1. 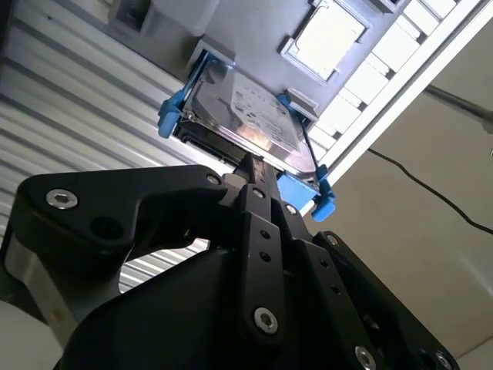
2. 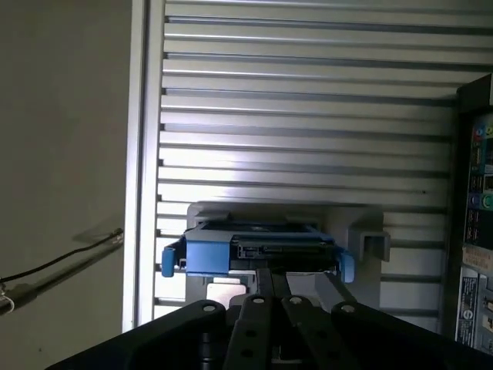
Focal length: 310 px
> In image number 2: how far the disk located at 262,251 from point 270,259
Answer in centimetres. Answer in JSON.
{"result_cm": 0.7}
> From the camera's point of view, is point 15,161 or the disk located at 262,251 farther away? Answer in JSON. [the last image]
{"result": "point 15,161"}
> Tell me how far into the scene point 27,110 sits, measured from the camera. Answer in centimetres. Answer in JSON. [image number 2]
{"result_cm": 117.5}
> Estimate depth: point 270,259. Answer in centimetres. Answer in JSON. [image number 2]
{"result_cm": 18.9}
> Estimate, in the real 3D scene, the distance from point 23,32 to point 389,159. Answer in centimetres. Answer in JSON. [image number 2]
{"result_cm": 143.8}
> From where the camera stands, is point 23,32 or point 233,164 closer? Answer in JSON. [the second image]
{"result": "point 233,164"}
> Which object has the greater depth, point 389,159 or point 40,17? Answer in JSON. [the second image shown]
{"result": "point 40,17"}
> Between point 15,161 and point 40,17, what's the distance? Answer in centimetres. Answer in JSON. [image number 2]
{"result_cm": 56.6}
